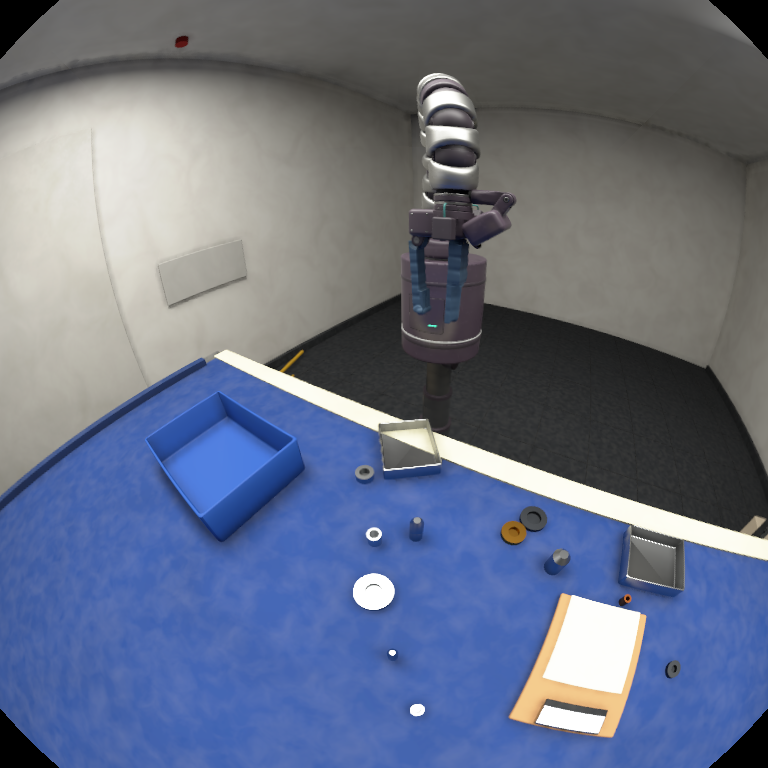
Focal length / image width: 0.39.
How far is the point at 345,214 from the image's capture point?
3236mm

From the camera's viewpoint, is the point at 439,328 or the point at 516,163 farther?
the point at 516,163

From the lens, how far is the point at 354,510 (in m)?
0.58

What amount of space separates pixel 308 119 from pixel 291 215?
3.771 feet

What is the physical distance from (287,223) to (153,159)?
4.913 ft

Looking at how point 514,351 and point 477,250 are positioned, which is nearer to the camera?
point 514,351

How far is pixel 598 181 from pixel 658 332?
7.485 ft

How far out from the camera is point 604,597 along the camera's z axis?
349mm

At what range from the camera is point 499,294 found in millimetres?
4366

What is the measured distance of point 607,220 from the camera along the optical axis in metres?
2.86

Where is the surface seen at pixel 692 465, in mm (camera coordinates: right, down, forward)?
(2519, 665, 1484)

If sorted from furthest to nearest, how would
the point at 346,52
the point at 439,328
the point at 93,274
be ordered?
the point at 346,52, the point at 93,274, the point at 439,328

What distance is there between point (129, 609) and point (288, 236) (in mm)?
3090

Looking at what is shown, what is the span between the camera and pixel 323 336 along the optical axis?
3.49m

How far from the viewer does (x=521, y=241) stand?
375.4 cm

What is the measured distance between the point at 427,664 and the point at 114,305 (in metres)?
2.49

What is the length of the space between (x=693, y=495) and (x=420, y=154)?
17.719 ft

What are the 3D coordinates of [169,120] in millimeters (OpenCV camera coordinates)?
(-1628, -2000, 1244)

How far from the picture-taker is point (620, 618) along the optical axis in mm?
294

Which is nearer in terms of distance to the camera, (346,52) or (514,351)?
(346,52)

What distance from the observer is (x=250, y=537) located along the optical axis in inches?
20.38

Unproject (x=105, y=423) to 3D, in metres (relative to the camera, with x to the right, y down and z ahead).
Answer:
(-1.048, 0.149, 0.792)

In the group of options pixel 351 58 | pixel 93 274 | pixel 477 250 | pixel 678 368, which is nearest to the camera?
pixel 93 274
